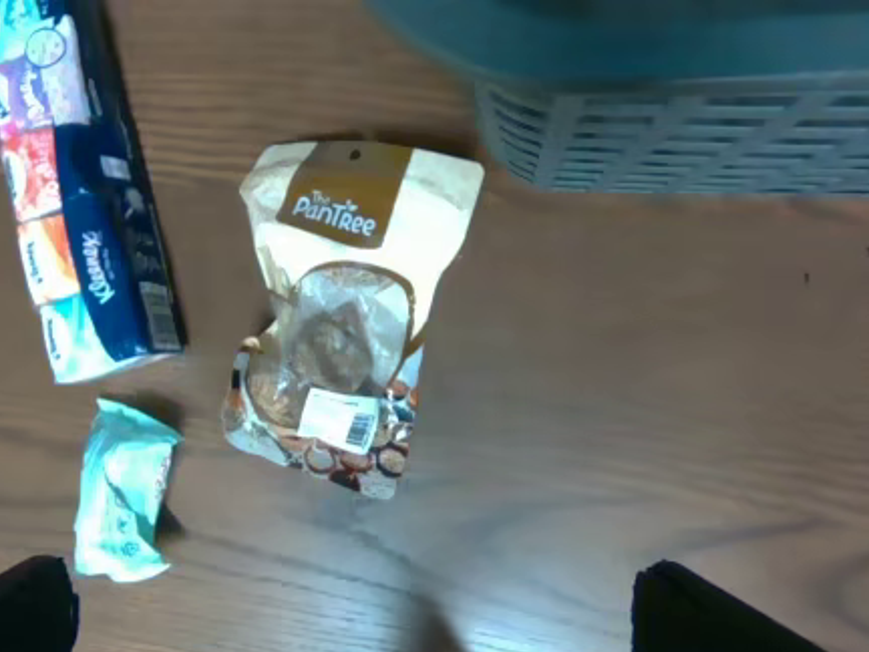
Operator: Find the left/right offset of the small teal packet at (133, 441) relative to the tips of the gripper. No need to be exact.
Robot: Left 0.14 meters.
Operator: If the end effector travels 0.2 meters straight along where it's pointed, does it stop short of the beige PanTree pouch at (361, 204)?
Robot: Yes.
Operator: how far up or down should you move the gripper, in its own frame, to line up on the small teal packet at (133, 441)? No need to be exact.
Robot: Down 0.16 meters.
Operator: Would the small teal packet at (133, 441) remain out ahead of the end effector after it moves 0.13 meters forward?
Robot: Yes.
